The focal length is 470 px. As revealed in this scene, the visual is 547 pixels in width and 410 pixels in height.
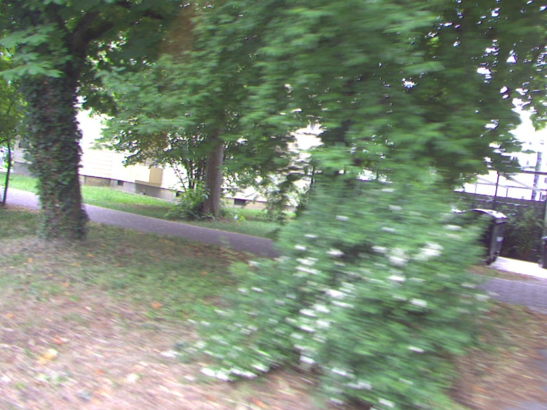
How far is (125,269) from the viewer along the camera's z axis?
22.3 feet

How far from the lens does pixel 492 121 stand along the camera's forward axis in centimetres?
483

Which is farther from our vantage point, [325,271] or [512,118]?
[512,118]

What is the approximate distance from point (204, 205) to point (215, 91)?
11037mm

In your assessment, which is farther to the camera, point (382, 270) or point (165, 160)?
point (165, 160)

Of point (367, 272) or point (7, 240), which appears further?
point (7, 240)

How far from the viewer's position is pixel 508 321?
6.00m

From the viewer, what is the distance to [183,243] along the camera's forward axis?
10140 mm

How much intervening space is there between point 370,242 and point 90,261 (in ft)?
16.0

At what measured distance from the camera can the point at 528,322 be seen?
5975 millimetres

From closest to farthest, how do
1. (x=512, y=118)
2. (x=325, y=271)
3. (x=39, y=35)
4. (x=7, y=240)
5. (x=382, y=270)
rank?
(x=382, y=270)
(x=325, y=271)
(x=512, y=118)
(x=39, y=35)
(x=7, y=240)

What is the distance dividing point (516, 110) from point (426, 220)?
2.35 metres

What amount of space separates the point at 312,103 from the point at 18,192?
63.3 feet

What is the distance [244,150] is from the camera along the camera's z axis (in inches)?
222

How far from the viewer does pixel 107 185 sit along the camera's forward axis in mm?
31519

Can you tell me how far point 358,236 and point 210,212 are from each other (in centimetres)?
1288

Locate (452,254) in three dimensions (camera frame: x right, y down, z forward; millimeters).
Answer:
(1165, 312, 2956)

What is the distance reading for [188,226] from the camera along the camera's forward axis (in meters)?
13.9

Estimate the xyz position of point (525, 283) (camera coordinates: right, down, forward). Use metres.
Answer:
(5.37, 1.62, 9.45)

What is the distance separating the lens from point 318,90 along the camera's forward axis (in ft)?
12.1

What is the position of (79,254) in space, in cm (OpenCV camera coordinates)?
(-263, 66, 704)

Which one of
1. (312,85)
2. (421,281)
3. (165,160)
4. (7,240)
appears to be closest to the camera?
(421,281)

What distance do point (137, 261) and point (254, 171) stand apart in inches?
101
